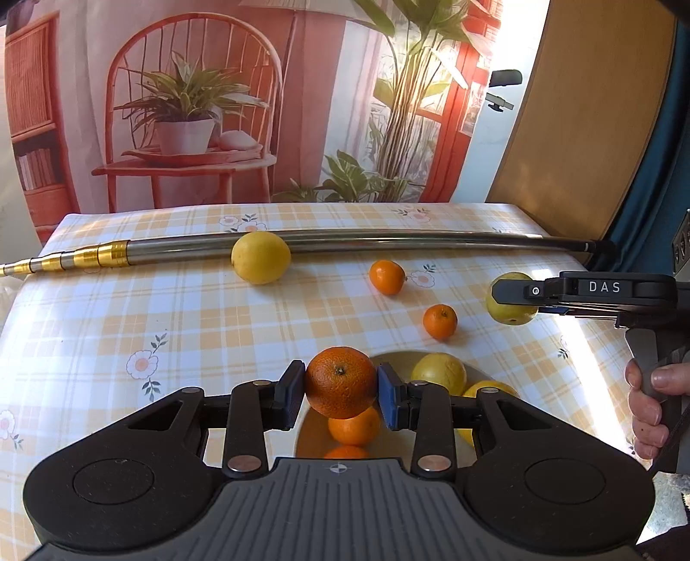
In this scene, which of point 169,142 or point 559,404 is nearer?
point 559,404

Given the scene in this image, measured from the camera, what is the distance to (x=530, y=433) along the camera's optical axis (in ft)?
0.208

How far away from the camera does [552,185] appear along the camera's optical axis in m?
0.602

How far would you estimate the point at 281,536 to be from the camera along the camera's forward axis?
0.132 feet

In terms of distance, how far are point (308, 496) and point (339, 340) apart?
0.818 feet

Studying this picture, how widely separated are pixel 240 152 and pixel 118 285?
0.489 metres

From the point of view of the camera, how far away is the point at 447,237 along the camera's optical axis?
0.427 m

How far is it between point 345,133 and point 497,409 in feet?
2.418

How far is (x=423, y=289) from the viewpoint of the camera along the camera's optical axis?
14.65 inches

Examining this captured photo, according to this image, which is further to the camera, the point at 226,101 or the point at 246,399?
the point at 226,101

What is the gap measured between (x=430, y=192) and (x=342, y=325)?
2.144ft

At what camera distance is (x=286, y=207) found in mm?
472

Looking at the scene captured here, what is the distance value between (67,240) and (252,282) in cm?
31.1

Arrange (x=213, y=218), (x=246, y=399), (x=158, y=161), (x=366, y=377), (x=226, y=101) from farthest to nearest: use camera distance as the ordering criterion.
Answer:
1. (x=158, y=161)
2. (x=226, y=101)
3. (x=213, y=218)
4. (x=366, y=377)
5. (x=246, y=399)

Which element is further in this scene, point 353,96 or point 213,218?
point 353,96

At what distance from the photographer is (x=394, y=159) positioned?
756 millimetres

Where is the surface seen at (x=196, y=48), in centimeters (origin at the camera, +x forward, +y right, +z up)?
(47.1, -29.1, 49.7)

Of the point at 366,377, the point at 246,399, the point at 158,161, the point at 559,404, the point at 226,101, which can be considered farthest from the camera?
the point at 158,161

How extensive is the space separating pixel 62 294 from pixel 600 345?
0.702m

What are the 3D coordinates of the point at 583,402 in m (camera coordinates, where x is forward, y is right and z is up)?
(0.273, 0.279, -0.126)

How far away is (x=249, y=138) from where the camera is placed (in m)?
0.653

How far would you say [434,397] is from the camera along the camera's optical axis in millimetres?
95

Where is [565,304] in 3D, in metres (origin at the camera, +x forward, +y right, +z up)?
(0.165, 0.141, -0.008)
